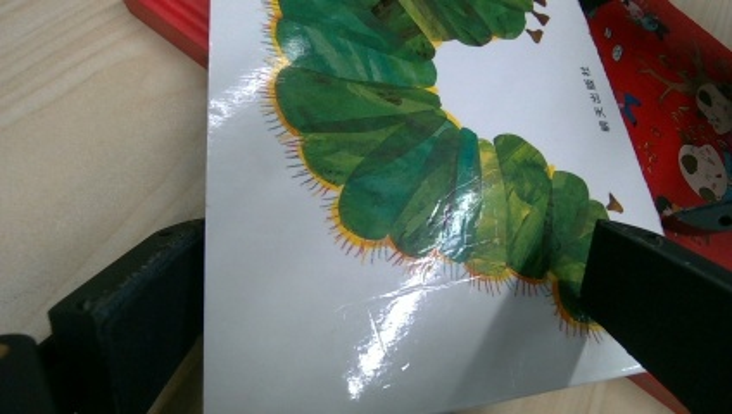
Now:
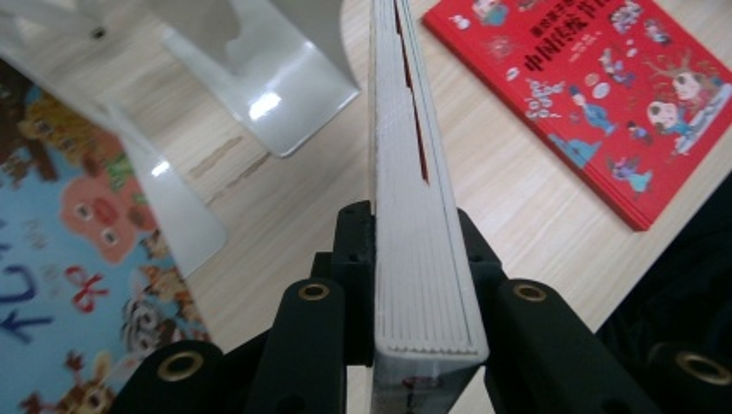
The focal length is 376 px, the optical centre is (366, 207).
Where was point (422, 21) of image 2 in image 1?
[131, 5]
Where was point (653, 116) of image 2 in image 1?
[691, 176]
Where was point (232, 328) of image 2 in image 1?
out of view
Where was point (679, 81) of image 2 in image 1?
[704, 101]
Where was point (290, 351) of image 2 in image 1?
on the gripper
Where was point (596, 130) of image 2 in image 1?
hidden
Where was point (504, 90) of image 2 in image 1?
hidden
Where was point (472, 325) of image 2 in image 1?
moved
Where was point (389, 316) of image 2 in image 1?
moved
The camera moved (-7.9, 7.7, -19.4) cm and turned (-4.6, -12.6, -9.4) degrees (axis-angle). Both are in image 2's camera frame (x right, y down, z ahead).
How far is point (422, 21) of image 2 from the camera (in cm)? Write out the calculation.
Same point in image 1: (131, 5)
Lens distortion: small
Corrected for the turn = (131, 5) rotated by (4.6, 12.6, 9.4) degrees = (260, -42)
Shift in x = 260 - 422 = -162 px
Pixels from centre = 260 - 366 = -106 px
Depth = (focal length * move right - pixels from centre * move ahead) / shift = (376 * (-7.9) - (-106) * (-19.4)) / (-162) = (-2970.4 - 2056.4) / (-162) = -5026.8 / (-162) = 31.0 cm
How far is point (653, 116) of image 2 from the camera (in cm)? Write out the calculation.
Same point in image 1: (691, 176)
Lens distortion: small
Corrected for the turn = (691, 176) rotated by (4.6, 12.6, 9.4) degrees = (879, 209)
Shift in x = 879 - 653 = 226 px
Pixels from centre = 879 - 366 = 513 px
Depth = (focal length * move right - pixels from centre * move ahead) / shift = (376 * (-7.9) - 513 * (-19.4)) / 226 = (-2970.4 - (-9952.2)) / 226 = 6981.8 / 226 = 30.9 cm
